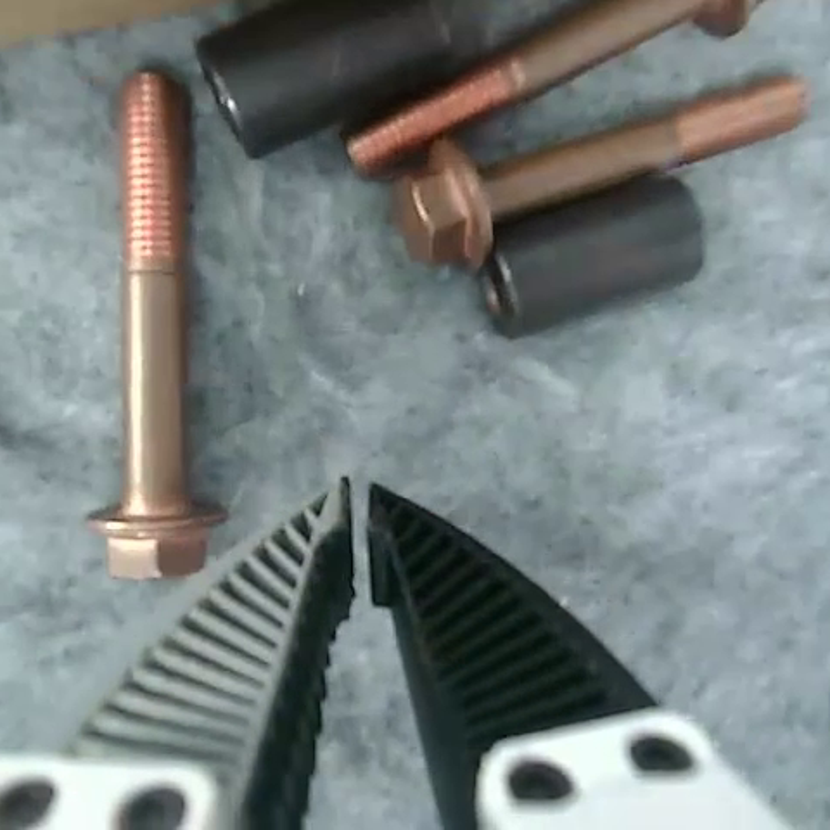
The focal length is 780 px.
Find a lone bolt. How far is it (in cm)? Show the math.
Pixel: (149, 319)
Opposite edges: (152, 578), (188, 91)
Apparent size = sqrt((188 - 152)^2 + (578 - 91)^2) = 488 px
Physical size: about 7.2 cm
Distance = focal length * physical size / apparent size = 780 * 7.2 / 488 = 11.5 cm
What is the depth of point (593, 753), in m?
0.07
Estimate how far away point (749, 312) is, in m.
0.13
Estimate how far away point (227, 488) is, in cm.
12.3
